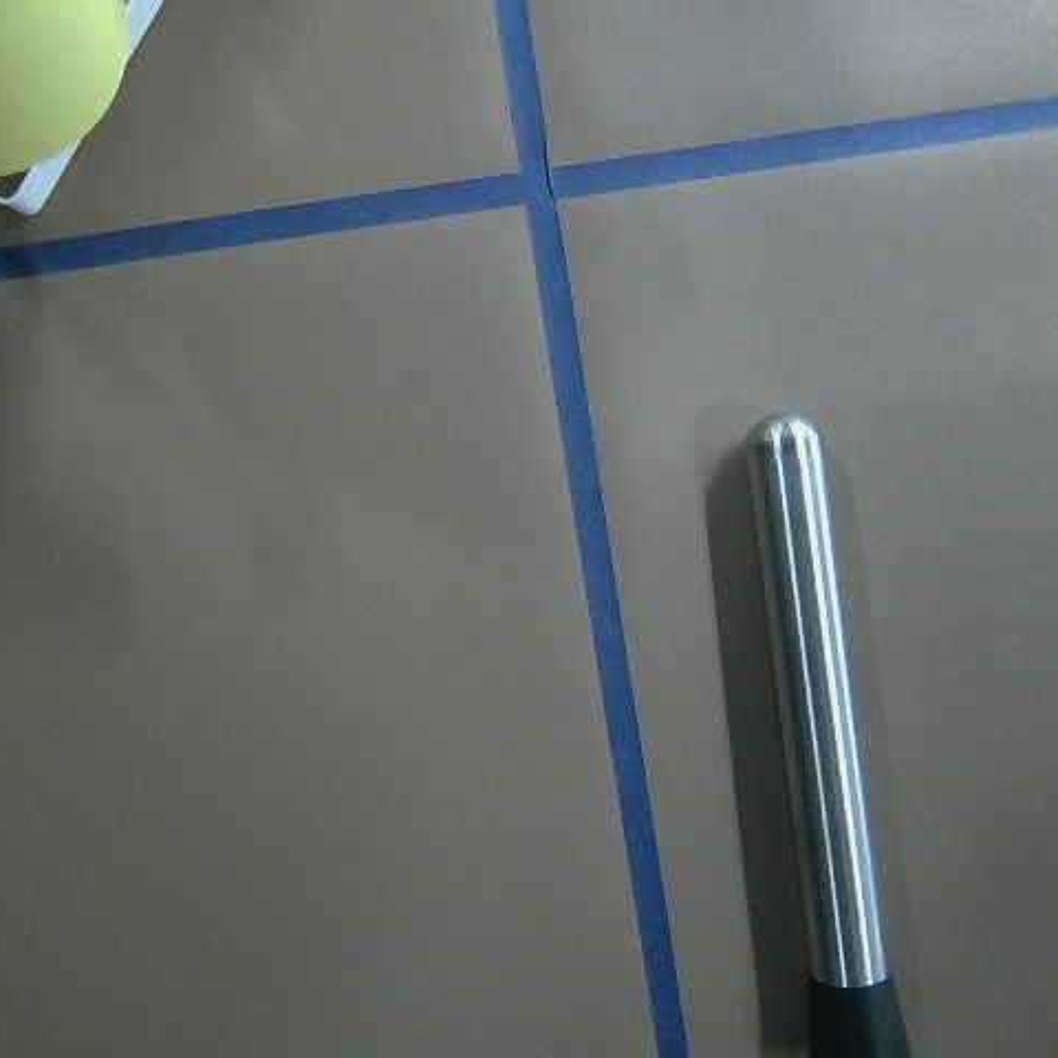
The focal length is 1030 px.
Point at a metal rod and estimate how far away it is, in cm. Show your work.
Location: (834, 865)
Opposite edges: (779, 420), (851, 987)
Size in the image = √((851 − 779)² + (987 − 420)²) = 572 px
True size ≈ 17.3 cm
Depth = focal length × true size ÷ size in the image = 1030 × 17.3 ÷ 572 = 31.2 cm
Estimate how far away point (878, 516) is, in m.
0.326
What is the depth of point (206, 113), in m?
0.309
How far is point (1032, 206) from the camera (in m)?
0.324
